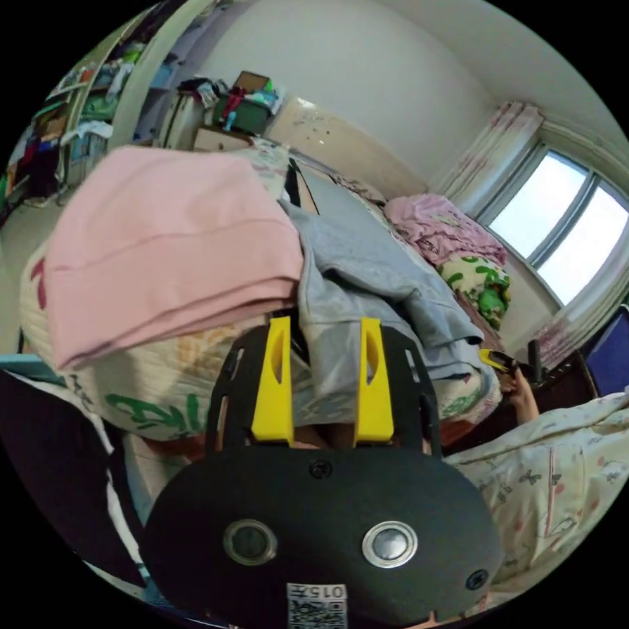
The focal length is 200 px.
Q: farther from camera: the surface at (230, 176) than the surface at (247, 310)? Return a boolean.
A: True
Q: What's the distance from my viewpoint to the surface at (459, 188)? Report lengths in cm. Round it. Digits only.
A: 165
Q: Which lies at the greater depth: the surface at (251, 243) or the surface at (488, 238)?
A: surface at (488, 238)
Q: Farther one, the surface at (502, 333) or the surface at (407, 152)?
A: surface at (407, 152)
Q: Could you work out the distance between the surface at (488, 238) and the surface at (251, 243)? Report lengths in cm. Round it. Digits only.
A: 176
